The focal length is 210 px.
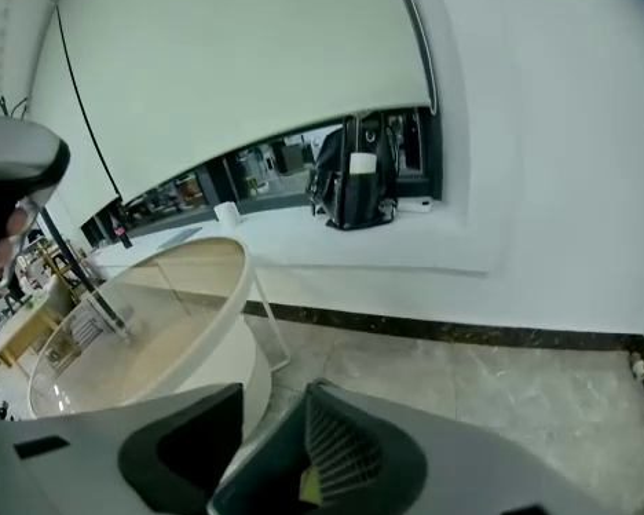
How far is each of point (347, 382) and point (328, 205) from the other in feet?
1.756

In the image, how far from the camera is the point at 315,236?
0.611 metres

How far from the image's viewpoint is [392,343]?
0.690 meters

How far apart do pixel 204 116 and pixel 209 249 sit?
21.47 inches

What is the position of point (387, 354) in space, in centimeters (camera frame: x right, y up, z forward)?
(23.0, -31.8, 65.8)

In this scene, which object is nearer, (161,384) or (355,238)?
(161,384)

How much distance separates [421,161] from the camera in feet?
2.238

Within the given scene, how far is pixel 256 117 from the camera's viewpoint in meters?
0.623

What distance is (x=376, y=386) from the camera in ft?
1.868

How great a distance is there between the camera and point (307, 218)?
740 millimetres

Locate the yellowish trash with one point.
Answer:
(313,486)

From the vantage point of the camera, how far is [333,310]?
735mm

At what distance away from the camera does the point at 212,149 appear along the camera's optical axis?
0.712 metres

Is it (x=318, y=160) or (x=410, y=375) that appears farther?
(x=318, y=160)

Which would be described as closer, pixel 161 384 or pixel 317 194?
pixel 161 384

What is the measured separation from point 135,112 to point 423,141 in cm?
124.0

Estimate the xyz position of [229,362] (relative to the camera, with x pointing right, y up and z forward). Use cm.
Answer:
(-23.5, -27.4, 45.9)

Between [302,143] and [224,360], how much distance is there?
2.853ft
